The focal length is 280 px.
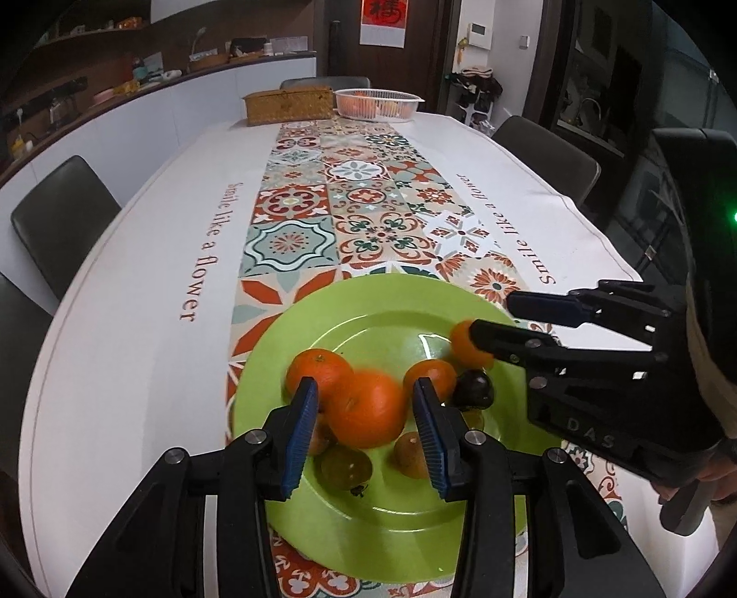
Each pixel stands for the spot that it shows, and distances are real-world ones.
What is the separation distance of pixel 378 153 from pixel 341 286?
383 millimetres

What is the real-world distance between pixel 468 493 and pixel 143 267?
1.212 ft

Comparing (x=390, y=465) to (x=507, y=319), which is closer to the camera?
(x=390, y=465)

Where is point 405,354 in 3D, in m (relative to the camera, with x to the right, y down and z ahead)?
(0.029, 0.031, 0.204)

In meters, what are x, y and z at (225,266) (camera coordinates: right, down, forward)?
(-0.144, -0.048, 0.263)

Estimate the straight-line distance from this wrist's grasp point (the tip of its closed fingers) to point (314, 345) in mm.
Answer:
76

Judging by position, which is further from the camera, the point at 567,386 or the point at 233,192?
the point at 233,192

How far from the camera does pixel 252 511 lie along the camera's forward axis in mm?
48

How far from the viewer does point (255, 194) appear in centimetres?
36.0

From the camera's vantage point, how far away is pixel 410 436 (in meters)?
0.148

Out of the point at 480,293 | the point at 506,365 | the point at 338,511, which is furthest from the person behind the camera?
the point at 480,293

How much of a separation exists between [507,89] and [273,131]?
174.3 cm

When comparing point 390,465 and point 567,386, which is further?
point 390,465

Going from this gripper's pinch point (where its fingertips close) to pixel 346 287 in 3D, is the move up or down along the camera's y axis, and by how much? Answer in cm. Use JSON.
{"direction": "up", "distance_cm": 5.5}

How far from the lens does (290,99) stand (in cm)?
60.6

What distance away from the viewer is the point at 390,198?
1.184 ft

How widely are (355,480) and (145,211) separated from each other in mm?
493

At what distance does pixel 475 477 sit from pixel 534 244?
356 millimetres

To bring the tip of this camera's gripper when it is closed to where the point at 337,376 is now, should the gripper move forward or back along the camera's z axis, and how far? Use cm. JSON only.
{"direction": "forward", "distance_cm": 2.7}

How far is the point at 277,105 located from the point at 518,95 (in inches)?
63.09

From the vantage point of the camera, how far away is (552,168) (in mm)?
493

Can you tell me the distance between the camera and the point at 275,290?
245 millimetres

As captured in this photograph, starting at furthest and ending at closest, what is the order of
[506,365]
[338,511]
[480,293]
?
[480,293] → [506,365] → [338,511]

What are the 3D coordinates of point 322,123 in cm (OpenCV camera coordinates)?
(-11.6, -50.7, 63.3)

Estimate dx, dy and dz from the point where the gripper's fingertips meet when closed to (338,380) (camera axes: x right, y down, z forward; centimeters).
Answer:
(-1.5, 0.3, 2.5)

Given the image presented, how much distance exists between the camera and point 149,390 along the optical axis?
17.3cm

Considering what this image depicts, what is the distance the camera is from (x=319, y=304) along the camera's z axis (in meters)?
0.211
